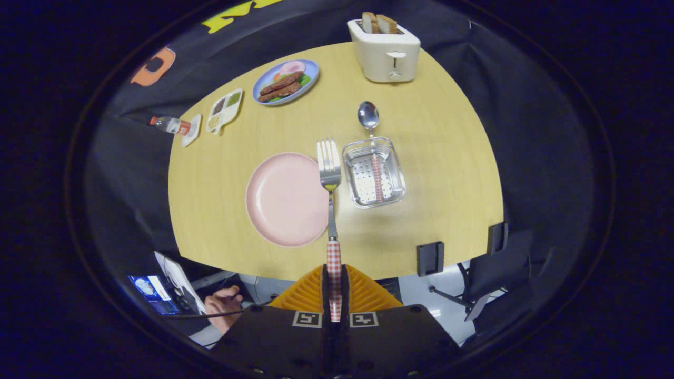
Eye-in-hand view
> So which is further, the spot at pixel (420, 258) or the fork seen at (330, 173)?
The spot at pixel (420, 258)
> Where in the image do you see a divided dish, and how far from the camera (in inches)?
(225, 108), 15.0 inches
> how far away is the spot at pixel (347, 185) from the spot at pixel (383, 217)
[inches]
Roughly 3.8 inches
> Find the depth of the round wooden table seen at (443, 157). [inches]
Roughly 11.4 inches
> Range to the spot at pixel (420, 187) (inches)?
Roughly 11.5 inches
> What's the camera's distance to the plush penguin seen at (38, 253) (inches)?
This image doesn't seem to have a plush penguin in it.
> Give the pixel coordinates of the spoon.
(369, 127)
